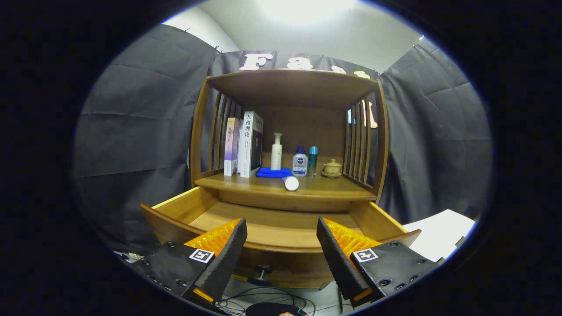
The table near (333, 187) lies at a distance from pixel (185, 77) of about 132.6 centimetres.
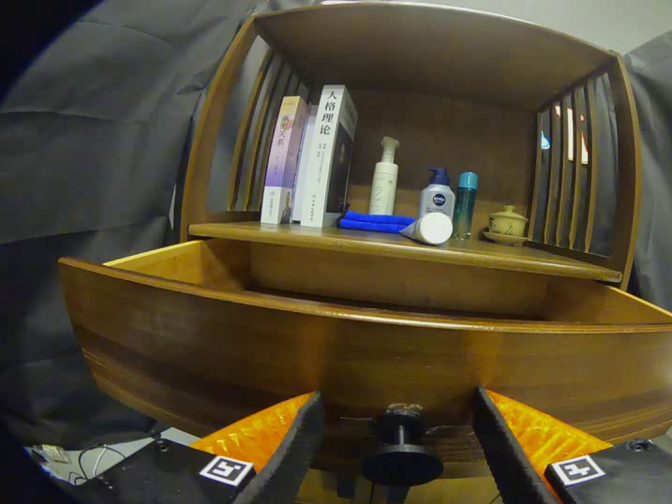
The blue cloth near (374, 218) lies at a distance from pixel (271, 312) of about 37.4 centimetres.
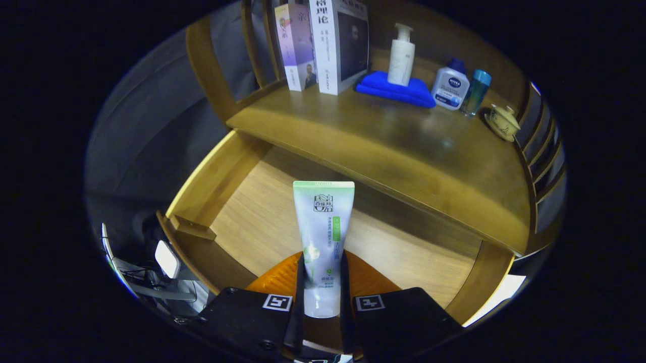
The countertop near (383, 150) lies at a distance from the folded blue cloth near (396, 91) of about 14.8 centimetres.
